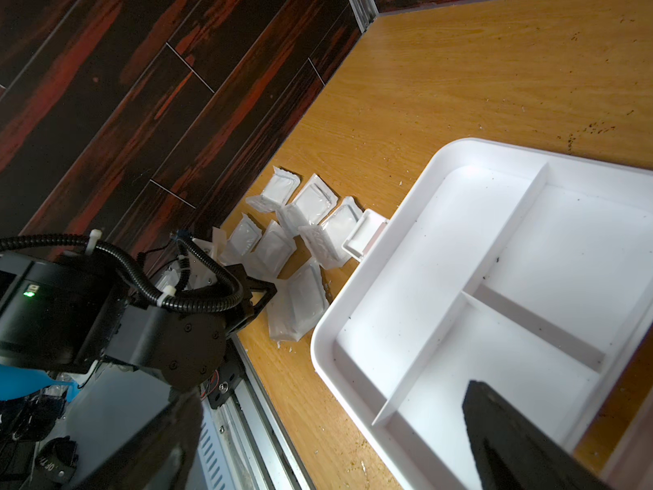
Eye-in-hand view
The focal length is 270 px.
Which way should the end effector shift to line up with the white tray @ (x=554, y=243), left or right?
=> right
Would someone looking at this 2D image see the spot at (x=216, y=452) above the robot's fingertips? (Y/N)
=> N
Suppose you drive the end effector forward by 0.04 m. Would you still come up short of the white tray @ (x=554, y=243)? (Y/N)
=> Y
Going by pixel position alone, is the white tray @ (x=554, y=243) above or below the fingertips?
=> above
